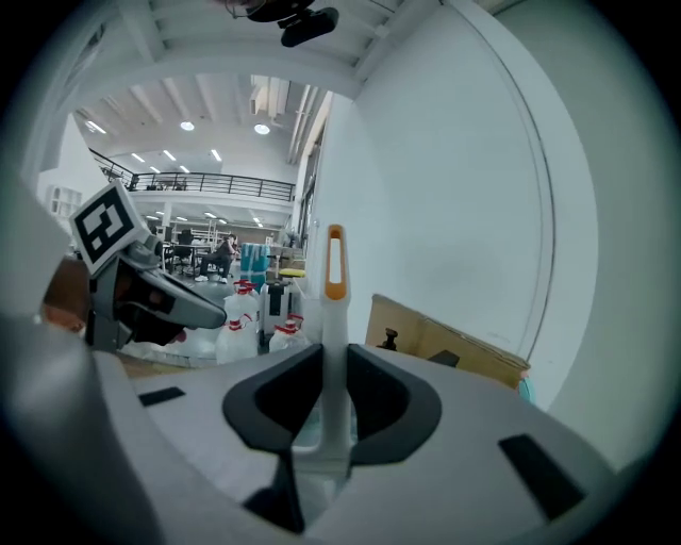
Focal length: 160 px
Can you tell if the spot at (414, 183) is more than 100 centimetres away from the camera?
no
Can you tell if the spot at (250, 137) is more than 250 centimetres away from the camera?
yes
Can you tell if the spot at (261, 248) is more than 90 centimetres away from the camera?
yes
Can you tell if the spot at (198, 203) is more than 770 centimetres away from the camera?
no
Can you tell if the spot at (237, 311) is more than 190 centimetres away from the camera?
no
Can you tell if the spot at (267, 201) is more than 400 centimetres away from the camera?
yes
